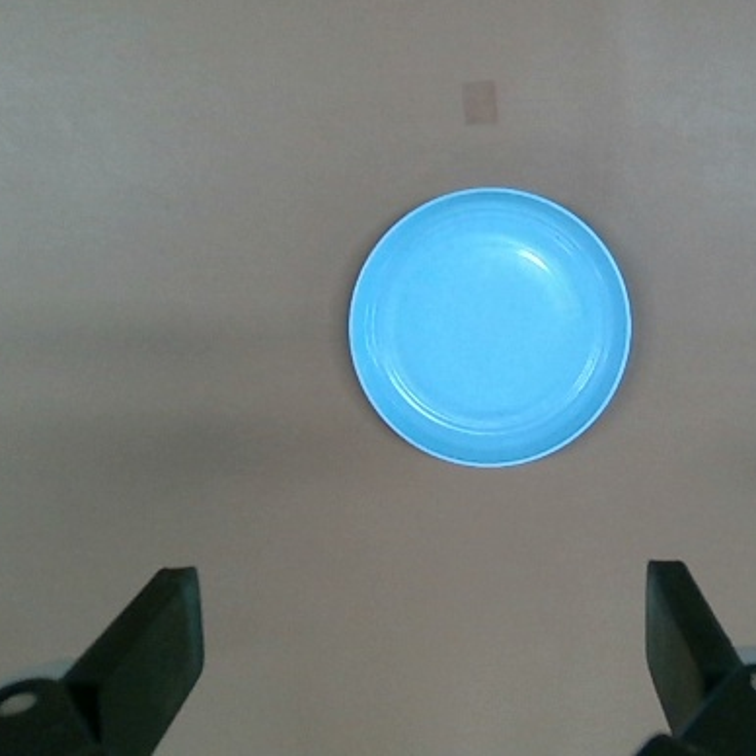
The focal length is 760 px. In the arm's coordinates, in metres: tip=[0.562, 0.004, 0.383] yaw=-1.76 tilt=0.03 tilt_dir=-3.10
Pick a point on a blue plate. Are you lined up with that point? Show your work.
Blue plate: at (491, 326)
Spot straight below the gripper: (458, 320)
Offset right in the image ~ 0.024 m
Offset up in the image ~ -0.005 m
Image right, in the arm's axes = (cos(yaw), sin(yaw)) = (cos(-1.76), sin(-1.76)) = (-0.188, -0.982)
Image up, in the arm's axes = (-sin(yaw), cos(yaw)) = (0.982, -0.188)
Move = offset right * image right + offset up * image up = 0.024 * (-0.188, -0.982) + (-0.005) * (0.982, -0.188) = (-0.009, -0.023) m
Target = tip + move = (0.562, 0.004) + (-0.009, -0.023) = (0.553, -0.019) m
Distance to move = sqrt((-0.009)**2 + (-0.023)**2) = 0.025 m
Lined up (within 0.02 m)? 0.025 >= 0.02, so no
